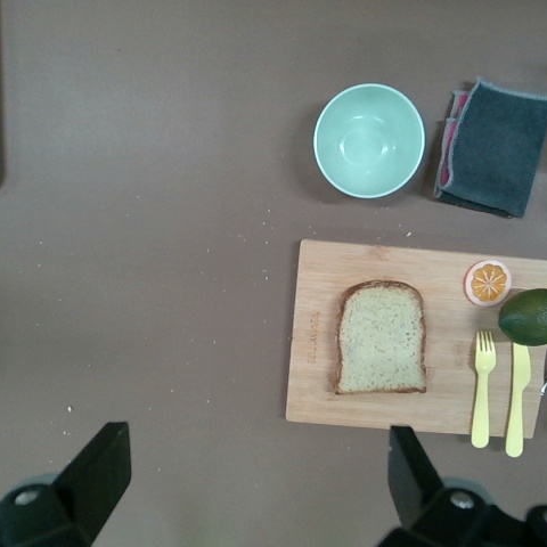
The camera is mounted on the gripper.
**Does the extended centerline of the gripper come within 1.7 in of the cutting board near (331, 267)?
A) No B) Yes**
A) No

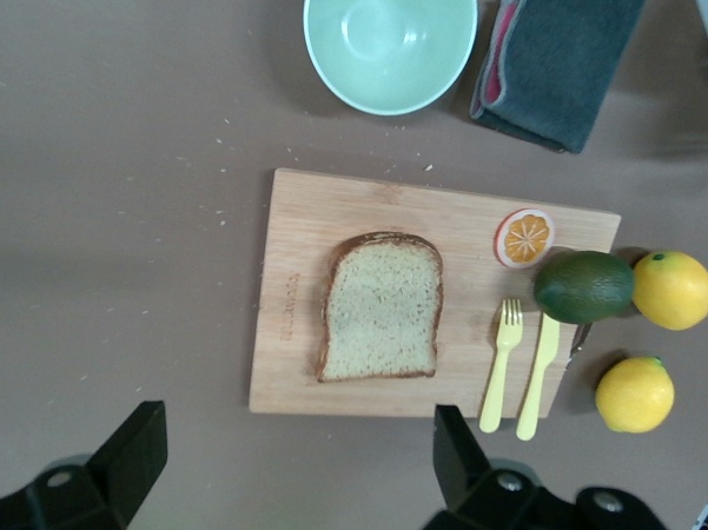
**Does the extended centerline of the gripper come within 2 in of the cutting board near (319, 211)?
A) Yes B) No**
B) No

